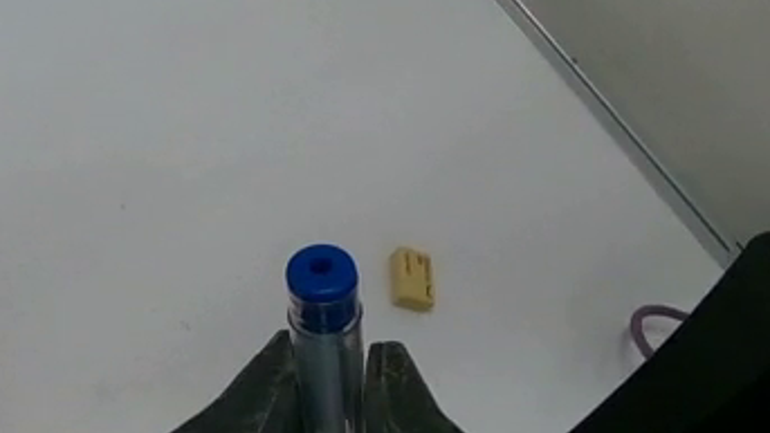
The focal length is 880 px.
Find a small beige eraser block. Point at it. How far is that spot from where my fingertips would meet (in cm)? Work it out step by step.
Where the fingertips would meet: at (335, 353), depth ~ 14.9 cm
Small beige eraser block: at (409, 268), depth ~ 48.9 cm
Forward = object depth - fingertip depth = 48.9 - 14.9 = 34.0 cm
Right of the fingertips ~ 2.9 cm
Down from the fingertips ~ -0.9 cm
Distance = sqrt(forward**2 + right**2 + down**2) = sqrt(34.0**2 + 2.9**2 + (-0.9)**2) = 34.1 cm
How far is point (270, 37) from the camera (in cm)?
54.3
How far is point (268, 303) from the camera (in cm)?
44.4
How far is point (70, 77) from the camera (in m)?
0.452
